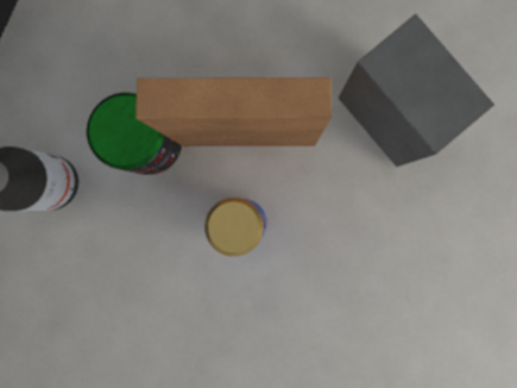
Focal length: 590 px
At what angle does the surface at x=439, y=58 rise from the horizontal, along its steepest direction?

About 0 deg.

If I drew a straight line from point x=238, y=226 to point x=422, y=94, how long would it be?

About 196 mm.

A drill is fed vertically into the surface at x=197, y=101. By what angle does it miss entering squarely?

About 0 deg.

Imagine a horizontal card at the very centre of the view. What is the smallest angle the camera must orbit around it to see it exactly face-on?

About 2 deg.

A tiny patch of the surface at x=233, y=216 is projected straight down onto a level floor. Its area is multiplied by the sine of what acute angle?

About 90 deg.

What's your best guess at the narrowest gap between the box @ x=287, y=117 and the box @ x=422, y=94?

About 35 mm.

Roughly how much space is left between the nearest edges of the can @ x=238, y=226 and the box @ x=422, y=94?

About 145 mm.

